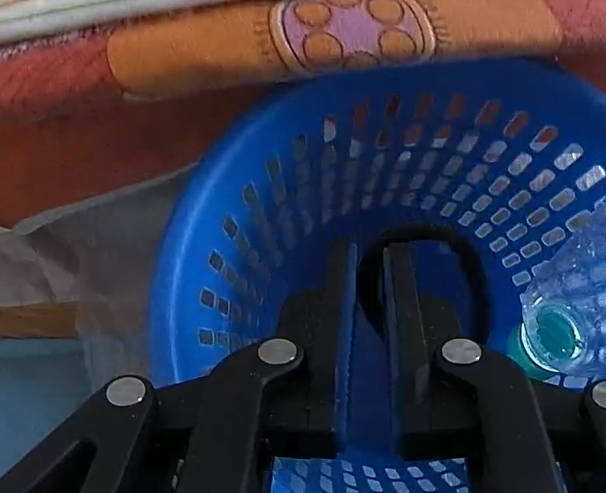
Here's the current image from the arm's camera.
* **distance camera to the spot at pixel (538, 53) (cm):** 15.4
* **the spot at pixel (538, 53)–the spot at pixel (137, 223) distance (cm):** 37.1
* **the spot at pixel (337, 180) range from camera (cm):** 30.6
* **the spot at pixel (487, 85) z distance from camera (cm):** 21.7
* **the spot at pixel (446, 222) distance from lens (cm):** 38.3
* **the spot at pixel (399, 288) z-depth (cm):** 9.7
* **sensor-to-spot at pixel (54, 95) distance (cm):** 14.0
